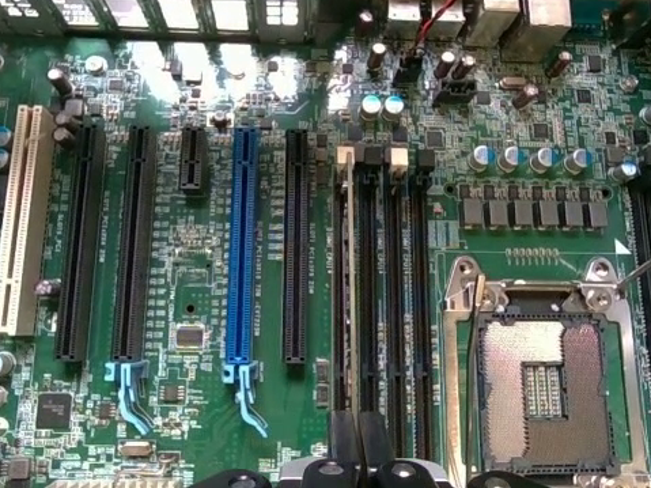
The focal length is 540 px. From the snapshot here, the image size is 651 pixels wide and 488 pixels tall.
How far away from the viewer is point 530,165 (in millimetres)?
223

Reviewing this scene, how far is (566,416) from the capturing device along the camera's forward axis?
0.676 ft

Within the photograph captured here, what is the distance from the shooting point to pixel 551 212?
0.22m

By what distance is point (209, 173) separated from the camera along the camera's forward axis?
0.701 feet

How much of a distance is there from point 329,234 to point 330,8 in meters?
0.10

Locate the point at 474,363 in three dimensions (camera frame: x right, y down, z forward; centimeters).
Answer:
(5.7, 4.6, 20.7)

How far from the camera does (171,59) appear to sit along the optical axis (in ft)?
0.72

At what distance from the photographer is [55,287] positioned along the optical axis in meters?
0.20

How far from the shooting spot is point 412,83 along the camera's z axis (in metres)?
0.23

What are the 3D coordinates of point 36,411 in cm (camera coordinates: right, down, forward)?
(-10.5, 6.1, 19.3)

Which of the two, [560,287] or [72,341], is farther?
[560,287]

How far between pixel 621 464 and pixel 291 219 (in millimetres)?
155

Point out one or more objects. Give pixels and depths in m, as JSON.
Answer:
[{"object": "motherboard", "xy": [181, 343], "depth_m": 0.201}, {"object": "ram", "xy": [345, 287], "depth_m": 0.209}, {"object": "processor socket", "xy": [547, 389], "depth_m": 0.207}]

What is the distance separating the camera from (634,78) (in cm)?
23.5

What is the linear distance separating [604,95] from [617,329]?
10.1 cm

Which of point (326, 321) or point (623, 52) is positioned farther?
point (623, 52)

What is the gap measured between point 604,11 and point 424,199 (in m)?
0.12
